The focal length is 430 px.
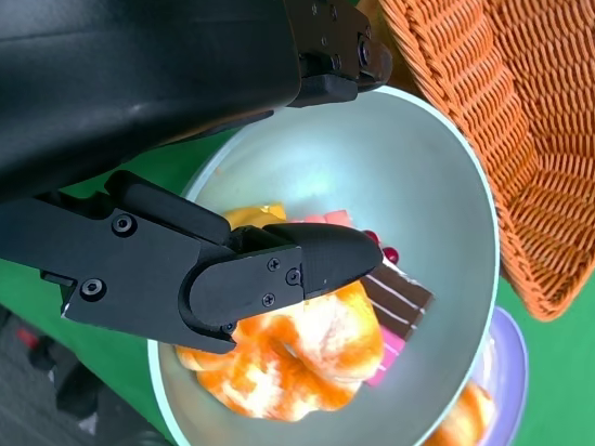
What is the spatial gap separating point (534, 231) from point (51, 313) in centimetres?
38.3

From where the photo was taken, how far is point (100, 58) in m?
0.068

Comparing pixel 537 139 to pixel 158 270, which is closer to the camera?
pixel 158 270

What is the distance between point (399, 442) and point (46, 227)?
23.1cm

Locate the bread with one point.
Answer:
[304, 361]

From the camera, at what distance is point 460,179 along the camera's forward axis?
9.46 inches

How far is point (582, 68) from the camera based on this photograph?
0.327m

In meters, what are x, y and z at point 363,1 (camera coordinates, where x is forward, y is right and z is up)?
(0.265, 0.042, 0.141)

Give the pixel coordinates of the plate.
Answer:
[504, 382]

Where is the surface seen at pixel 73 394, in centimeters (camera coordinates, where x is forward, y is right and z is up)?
(55.3, -28.8, -22.0)

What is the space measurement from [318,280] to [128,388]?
0.896 ft

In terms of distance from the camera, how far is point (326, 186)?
266mm

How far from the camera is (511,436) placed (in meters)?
0.406

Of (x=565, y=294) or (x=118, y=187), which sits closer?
(x=118, y=187)

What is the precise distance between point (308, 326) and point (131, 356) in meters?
0.185

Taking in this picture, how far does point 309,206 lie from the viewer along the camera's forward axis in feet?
0.862

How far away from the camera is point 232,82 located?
8.5cm

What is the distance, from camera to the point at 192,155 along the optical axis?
0.265 metres
